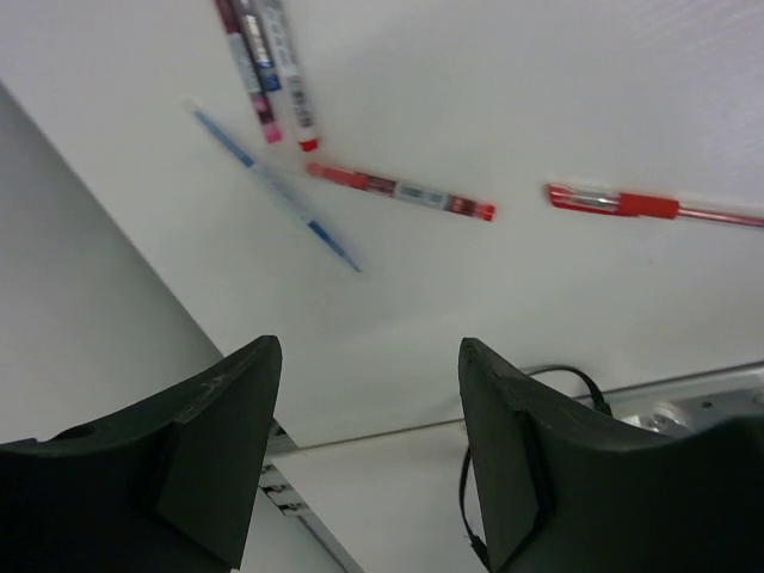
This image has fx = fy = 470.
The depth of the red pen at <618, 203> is 9.6 inches.
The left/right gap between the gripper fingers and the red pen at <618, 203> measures 5.1 inches to the right.
